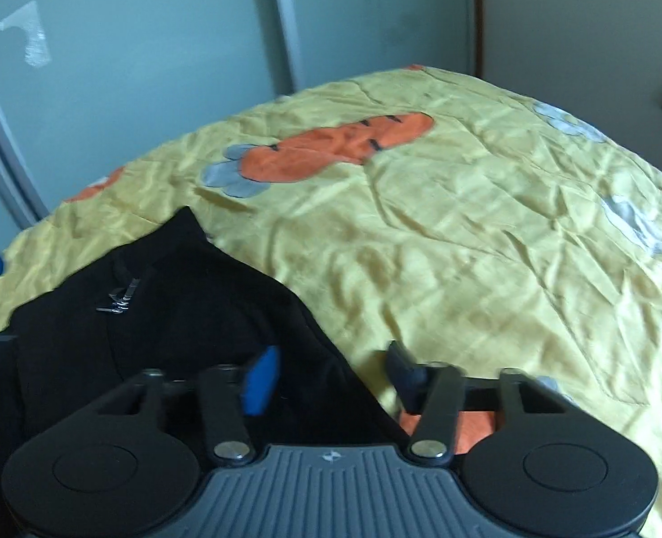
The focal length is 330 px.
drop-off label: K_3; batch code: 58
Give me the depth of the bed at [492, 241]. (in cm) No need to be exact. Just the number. 20
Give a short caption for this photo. Gripper above a black garment on patterned bedding
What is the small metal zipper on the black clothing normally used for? It is used to open and close the garment.
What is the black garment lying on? It is lying on a wrinkled, patterned fabric cover.
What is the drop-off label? The drop-off label is K_3.
